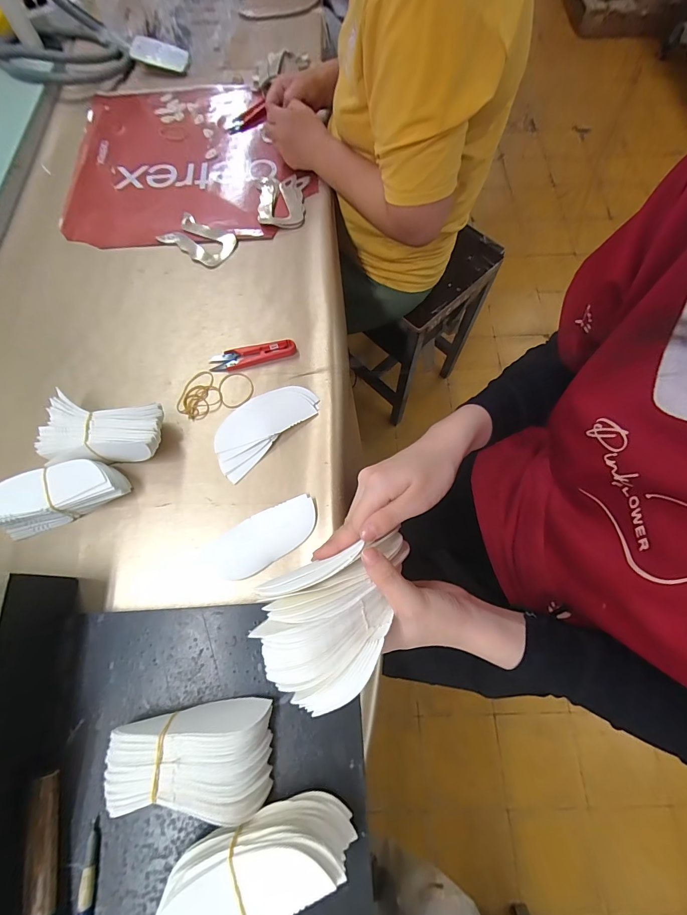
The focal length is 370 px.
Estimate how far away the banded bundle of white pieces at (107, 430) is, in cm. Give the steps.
Endpoints: (38, 427), (159, 445)
Physical size ≈ 14.7 cm
Apparent size = sqrt((159 - 38)^2 + (445 - 427)^2) = 122 px
Depth = focal length * physical size / apparent size = 370 * 14.7 / 122 = 44.6 cm
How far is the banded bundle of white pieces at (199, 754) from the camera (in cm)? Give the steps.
Endpoints: (105, 766), (272, 766)
Physical size ≈ 14.2 cm
Apparent size = 272 - 105 = 167 px
Depth = focal length * physical size / apparent size = 370 * 14.2 / 167 = 31.5 cm
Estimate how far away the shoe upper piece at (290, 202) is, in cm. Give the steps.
Endpoints: (292, 176), (292, 229)
Physical size ≈ 8.8 cm
Apparent size = 229 - 176 = 53 px
Depth = focal length * physical size / apparent size = 370 * 8.8 / 53 = 61.4 cm
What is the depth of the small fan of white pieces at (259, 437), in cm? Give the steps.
Endpoints: (220, 470), (311, 391)
Physical size ≈ 15.3 cm
Apparent size = sqrt((311 - 220)^2 + (470 - 391)^2) = 121 px
Depth = focal length * physical size / apparent size = 370 * 15.3 / 121 = 46.8 cm
